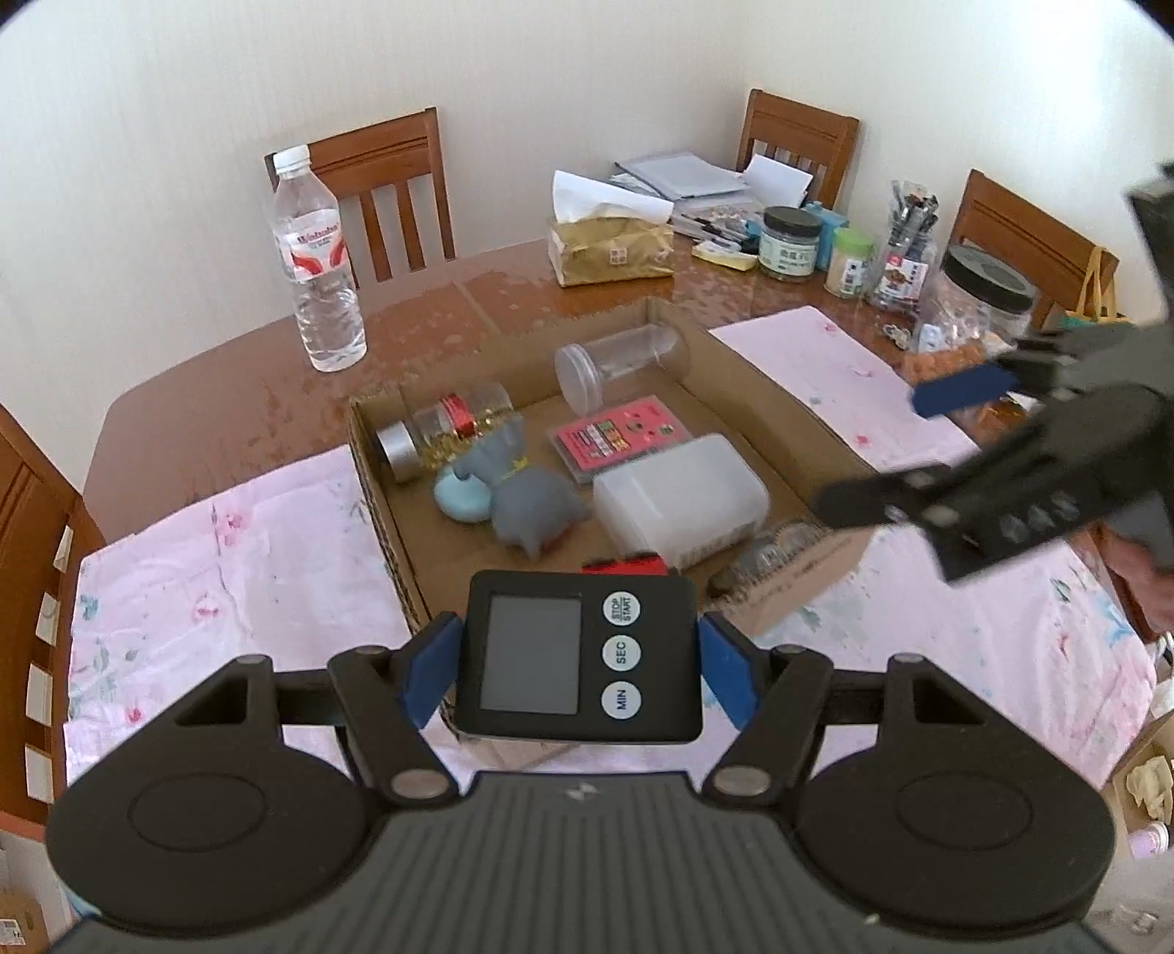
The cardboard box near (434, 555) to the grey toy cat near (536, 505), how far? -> 7.7 cm
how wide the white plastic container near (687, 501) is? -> 8.9 cm
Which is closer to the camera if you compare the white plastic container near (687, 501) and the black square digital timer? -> the black square digital timer
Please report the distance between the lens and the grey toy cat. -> 29.4 cm
